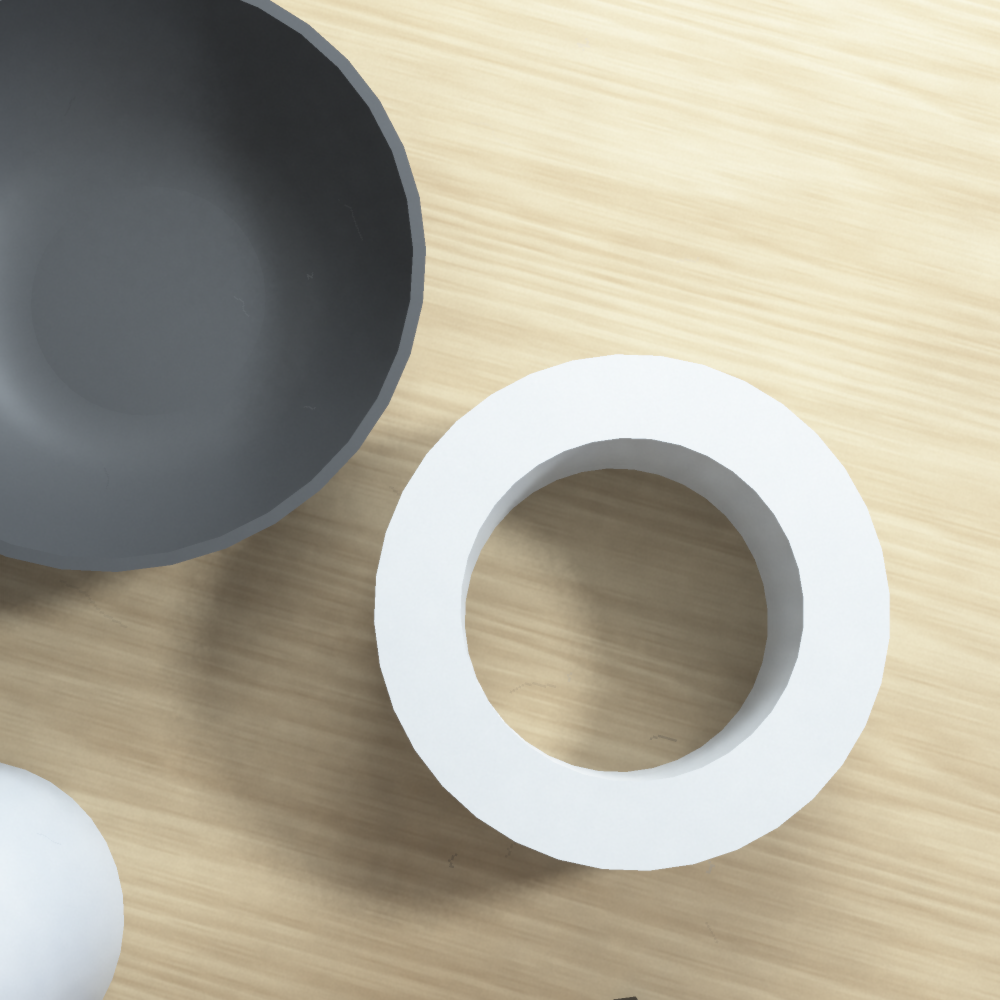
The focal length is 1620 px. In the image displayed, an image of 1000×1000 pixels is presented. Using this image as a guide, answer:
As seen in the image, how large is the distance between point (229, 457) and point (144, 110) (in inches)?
3.62

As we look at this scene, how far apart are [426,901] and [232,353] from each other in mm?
145

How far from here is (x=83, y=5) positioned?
389 mm

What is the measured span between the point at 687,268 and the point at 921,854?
6.22 inches

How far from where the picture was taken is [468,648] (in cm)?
40.4

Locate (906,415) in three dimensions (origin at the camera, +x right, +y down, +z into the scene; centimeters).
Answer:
(10.3, -2.2, 41.1)

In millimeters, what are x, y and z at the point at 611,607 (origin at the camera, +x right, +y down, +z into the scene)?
(28, 27, 405)

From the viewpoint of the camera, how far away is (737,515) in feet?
1.297

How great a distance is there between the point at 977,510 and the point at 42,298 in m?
0.243

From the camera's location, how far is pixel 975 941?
15.56 inches

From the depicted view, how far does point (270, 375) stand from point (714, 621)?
128 mm

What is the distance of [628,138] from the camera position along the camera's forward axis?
0.420 metres

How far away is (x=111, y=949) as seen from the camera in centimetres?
38.4

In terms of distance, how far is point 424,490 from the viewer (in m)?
0.360

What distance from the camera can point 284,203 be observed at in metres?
0.411

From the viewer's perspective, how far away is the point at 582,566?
1.334ft

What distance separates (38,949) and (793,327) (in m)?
0.233

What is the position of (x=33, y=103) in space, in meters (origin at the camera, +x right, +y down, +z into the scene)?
(-0.116, -0.099, 0.404)
